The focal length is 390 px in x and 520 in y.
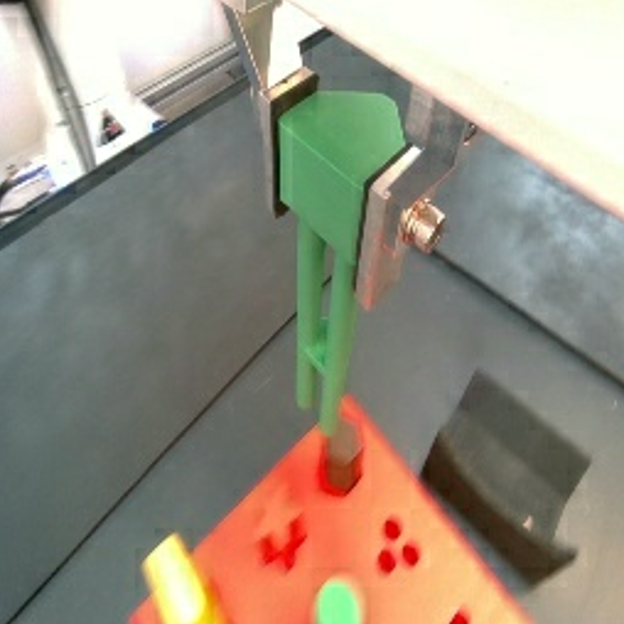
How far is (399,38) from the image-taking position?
0.263 feet

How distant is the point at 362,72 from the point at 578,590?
20.68 inches

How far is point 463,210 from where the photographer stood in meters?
0.53

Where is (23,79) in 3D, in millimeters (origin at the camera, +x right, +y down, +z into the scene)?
(-543, -328, 708)

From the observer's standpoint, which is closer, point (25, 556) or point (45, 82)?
point (25, 556)

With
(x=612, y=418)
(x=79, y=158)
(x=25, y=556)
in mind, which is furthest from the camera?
(x=79, y=158)

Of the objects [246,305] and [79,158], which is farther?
[79,158]

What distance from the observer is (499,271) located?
1.656ft

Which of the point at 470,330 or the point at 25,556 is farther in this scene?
the point at 470,330

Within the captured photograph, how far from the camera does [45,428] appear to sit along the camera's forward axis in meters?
0.34

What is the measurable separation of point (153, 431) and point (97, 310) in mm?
108

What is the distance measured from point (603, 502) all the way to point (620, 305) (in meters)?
0.17

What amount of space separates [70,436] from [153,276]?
139mm

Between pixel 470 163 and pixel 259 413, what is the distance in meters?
0.38

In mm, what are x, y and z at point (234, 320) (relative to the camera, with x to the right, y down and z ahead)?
(-91, 8, 450)

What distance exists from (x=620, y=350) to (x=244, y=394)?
433 mm

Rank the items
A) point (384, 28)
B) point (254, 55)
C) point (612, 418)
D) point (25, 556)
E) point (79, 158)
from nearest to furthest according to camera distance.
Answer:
1. point (384, 28)
2. point (254, 55)
3. point (25, 556)
4. point (612, 418)
5. point (79, 158)

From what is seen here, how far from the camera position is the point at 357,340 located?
0.48m

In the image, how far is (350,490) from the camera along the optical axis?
13.39 inches

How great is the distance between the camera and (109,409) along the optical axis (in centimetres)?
37.4

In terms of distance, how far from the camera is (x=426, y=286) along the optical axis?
0.53m

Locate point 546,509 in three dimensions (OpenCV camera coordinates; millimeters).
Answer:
(228, 145, 374)

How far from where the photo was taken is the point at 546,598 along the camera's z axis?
1.127ft
